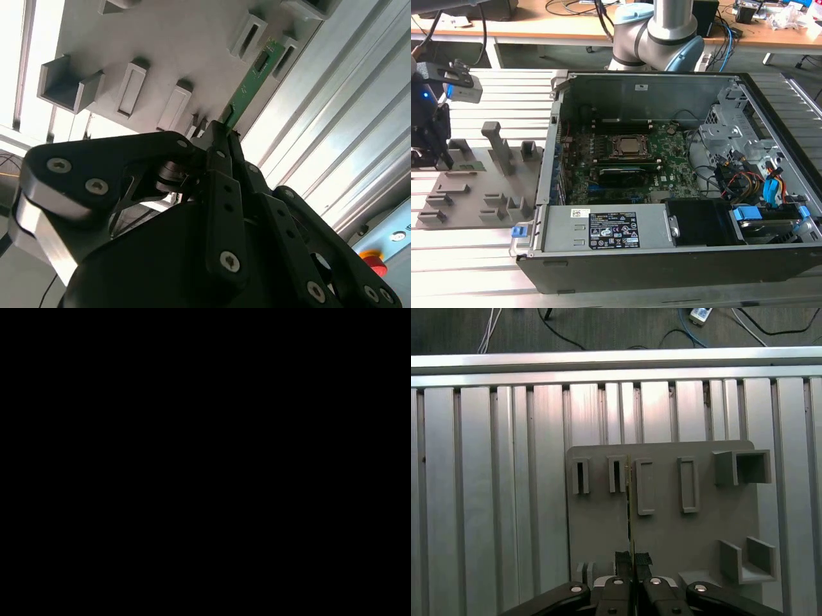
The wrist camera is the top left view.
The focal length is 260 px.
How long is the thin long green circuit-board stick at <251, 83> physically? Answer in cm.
Approximately 5.8 centimetres.
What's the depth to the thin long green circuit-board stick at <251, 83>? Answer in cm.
Approximately 16.1 centimetres.
